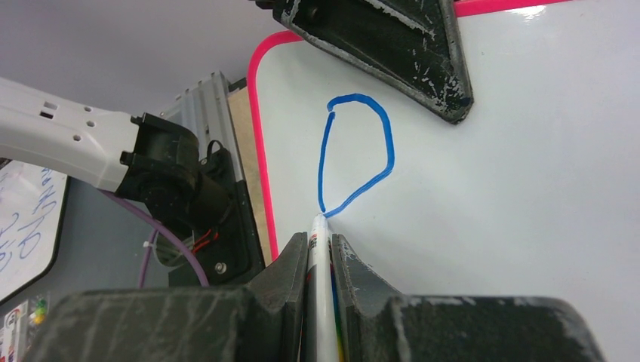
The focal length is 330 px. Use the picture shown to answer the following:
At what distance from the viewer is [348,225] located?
17.7 cm

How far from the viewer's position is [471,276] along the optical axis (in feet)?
0.500

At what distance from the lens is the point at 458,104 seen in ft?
0.409

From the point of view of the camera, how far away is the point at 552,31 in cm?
11.1

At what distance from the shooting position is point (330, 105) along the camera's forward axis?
157 mm

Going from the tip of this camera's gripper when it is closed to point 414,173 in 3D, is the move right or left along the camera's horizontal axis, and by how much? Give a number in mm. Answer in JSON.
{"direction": "right", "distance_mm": 42}

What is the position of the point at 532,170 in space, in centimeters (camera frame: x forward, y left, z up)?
(12.5, -8.0, 0.6)

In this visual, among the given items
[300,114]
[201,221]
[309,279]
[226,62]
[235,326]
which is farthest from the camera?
[226,62]

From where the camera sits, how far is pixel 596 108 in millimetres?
111

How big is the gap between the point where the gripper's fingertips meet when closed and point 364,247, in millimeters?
37

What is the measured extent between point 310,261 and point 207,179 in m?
0.286

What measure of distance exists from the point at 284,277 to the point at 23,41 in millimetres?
606

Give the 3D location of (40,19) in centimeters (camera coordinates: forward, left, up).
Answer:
(45.0, 39.7, 23.0)

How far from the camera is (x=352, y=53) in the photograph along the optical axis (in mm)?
134

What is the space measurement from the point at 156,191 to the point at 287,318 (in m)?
0.292

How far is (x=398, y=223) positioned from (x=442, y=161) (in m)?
0.039

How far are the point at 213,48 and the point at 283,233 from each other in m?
0.481

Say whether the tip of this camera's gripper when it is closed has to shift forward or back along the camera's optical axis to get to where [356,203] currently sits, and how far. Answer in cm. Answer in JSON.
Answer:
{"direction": "forward", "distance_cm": 2.1}

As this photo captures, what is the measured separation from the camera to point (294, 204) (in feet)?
0.615

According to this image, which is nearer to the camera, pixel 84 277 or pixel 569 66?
pixel 569 66

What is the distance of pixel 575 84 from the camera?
0.112 m

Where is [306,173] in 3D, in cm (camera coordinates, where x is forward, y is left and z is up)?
(17.7, 1.1, 0.7)

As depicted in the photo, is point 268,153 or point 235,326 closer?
point 235,326

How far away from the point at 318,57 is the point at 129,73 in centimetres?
53.0

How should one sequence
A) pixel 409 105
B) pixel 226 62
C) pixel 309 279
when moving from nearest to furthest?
pixel 309 279
pixel 409 105
pixel 226 62

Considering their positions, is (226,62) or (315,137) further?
(226,62)

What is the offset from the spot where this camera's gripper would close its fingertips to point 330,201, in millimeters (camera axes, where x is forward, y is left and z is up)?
(28, -5, 17)
